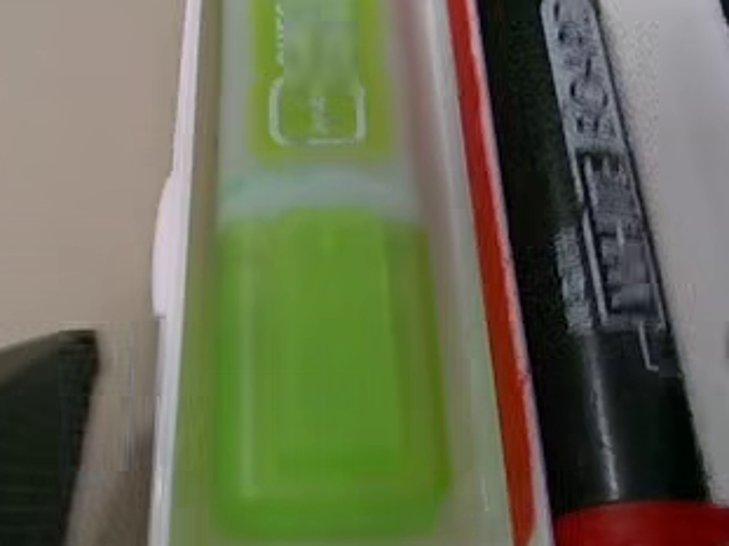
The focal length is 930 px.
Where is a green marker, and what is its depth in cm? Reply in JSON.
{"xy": [329, 434], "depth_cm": 10.0}
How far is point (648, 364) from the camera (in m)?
0.105
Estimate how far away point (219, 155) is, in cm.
12.3
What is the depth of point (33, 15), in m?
0.148
